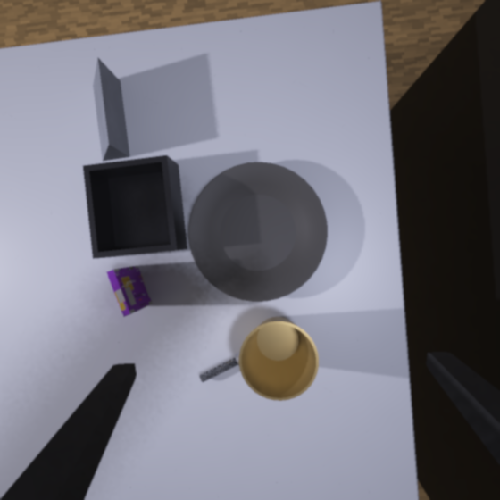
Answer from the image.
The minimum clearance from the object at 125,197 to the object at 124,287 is 1.5 centimetres.
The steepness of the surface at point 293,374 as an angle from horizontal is 81 deg.
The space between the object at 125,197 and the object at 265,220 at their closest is 0.8 centimetres.
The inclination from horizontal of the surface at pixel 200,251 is 30 deg.
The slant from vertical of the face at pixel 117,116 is 0 deg.
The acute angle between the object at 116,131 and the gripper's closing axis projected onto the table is 85 deg.
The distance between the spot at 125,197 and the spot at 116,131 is 8.9 centimetres.
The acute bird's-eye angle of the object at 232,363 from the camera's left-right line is 27 deg.
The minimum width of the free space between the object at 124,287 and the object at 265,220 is 8.4 centimetres.
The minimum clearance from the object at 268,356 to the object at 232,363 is 1.7 centimetres.
